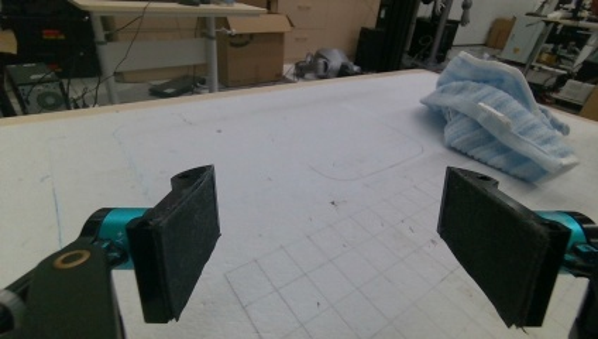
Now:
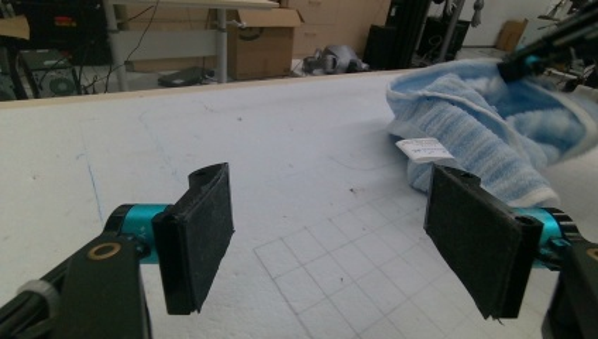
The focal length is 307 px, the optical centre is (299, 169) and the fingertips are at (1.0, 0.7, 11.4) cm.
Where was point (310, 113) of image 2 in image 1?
[294, 122]
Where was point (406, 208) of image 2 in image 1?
[390, 220]
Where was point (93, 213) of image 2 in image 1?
[53, 242]
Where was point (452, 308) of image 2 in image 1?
[437, 331]
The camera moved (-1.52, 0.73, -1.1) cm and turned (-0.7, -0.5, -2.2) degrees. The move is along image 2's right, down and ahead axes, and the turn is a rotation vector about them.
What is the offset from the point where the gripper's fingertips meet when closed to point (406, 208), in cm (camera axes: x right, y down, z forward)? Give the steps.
Same point in image 1: (390, 220)
Lens distortion: small
Corrected for the turn = (390, 220) rotated by (0.7, 0.5, 2.2) degrees = (391, 220)
Parallax in x = 391 - 406 = -15 px
Pixels from centre = 391 - 299 = 92 px
Depth = (focal length × move right - pixels from centre × move ahead) / parallax = (307 × (-1.52) - 92 × (-1.1)) / (-15) = (-466.64 - (-101.2)) / (-15) = -365.44 / (-15) = 24.4 cm
Right of the camera = (x - centre x) × depth / focal length = (406 - 299) × 24.4 / 307 = 8.5 cm
Down from the camera = (y - centre y) × depth / focal length = (208 - 169) × 24.4 / 307 = 3.1 cm
Offset = (right, down, depth) - fingertips = (8.5, 3.1, 24.4) - (1.0, 0.7, 11.4) = (7.5, 2.4, 13.0) cm
Between the fingers? no
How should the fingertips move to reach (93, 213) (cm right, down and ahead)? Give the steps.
Same point in image 1: (53, 242)
Lens distortion: small
Corrected for the turn = (53, 242) rotated by (0.7, 0.5, 2.2) degrees = (55, 228)
Parallax in x = 55 - 93 = -38 px
Pixels from centre = 55 - 299 = -244 px
Depth = (focal length × move right - pixels from centre × move ahead) / parallax = (307 × (-1.52) - (-244) × (-1.1)) / (-38) = (-466.64 - 268.4) / (-38) = -735.04 / (-38) = 19.3 cm
Right of the camera = (x - centre x) × depth / focal length = (93 - 299) × 19.3 / 307 = -13.0 cm
Down from the camera = (y - centre y) × depth / focal length = (213 - 169) × 19.3 / 307 = 2.8 cm
Offset = (right, down, depth) - fingertips = (-13.0, 2.8, 19.3) - (1.0, 0.7, 11.4) = (-14.0, 2.1, 7.9) cm
Between the fingers? no
